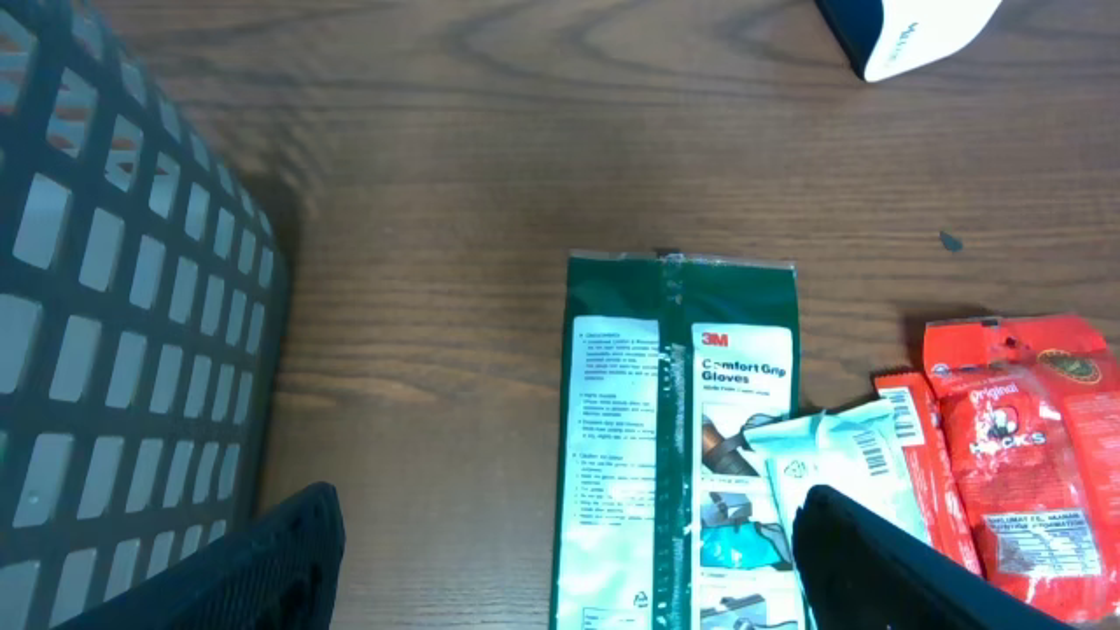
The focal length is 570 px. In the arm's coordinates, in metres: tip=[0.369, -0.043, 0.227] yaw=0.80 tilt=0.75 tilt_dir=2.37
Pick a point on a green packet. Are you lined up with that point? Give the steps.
Green packet: pixel (683, 343)
Where the gripper would land if lowered vertically: (562, 494)
Offset right in the image ≈ 0.071 m
Offset up in the image ≈ 0.085 m
Image right, in the arm's axes = (cos(yaw), sin(yaw)) = (cos(0.80), sin(0.80)) = (0.697, 0.717)
Image up, in the arm's axes = (-sin(yaw), cos(yaw)) = (-0.717, 0.697)
Move = offset right × image right + offset up × image up = 0.071 × (0.697, 0.717) + 0.085 × (-0.717, 0.697) = (-0.011, 0.110) m
Target = tip + move = (0.369, -0.043) + (-0.011, 0.110) = (0.358, 0.067) m
Length of the move = √((-0.011)² + 0.110²) = 0.111 m
Lined up (within 0.02 m)? 0.111 ≥ 0.02, so no
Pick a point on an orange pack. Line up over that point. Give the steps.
Orange pack: pixel (1024, 373)
Where the gripper would land if lowered vertically: (562, 494)
Offset right in the image ≈ 0.251 m
Offset up in the image ≈ 0.064 m
Image right, in the arm's axes = (cos(yaw), sin(yaw)) = (cos(0.80), sin(0.80)) = (0.697, 0.717)
Image up, in the arm's axes = (-sin(yaw), cos(yaw)) = (-0.717, 0.697)
Move = offset right × image right + offset up × image up = 0.251 × (0.697, 0.717) + 0.064 × (-0.717, 0.697) = (0.129, 0.225) m
Target = tip + move = (0.369, -0.043) + (0.129, 0.225) = (0.498, 0.182) m
Length of the move = √(0.129² + 0.225²) = 0.259 m
Lined up already (within 0.02 m)? 0.259 ≥ 0.02, so no
